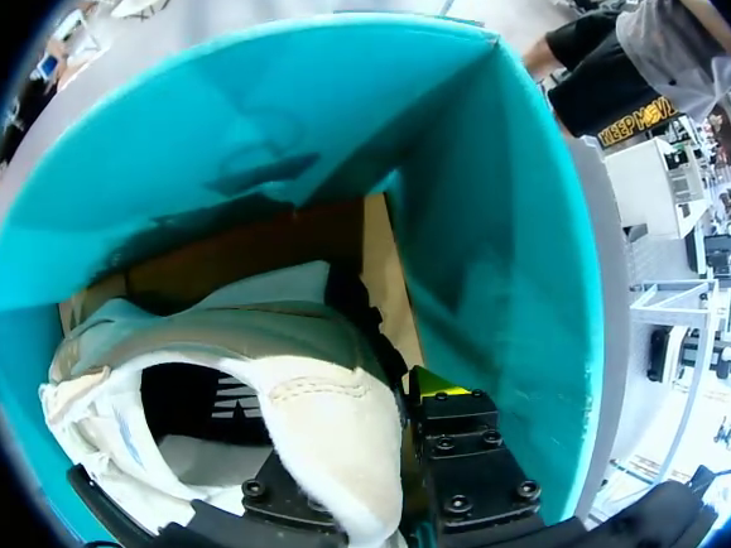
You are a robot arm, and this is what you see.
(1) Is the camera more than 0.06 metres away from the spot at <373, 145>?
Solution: yes
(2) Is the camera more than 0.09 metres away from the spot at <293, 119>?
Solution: no
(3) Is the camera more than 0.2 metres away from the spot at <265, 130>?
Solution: no
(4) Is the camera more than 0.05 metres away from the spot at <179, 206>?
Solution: yes
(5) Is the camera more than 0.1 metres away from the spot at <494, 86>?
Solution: no
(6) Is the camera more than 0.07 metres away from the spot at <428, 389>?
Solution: yes
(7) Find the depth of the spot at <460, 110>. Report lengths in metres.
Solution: 0.070 metres
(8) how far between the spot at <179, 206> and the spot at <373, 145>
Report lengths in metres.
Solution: 0.094 metres
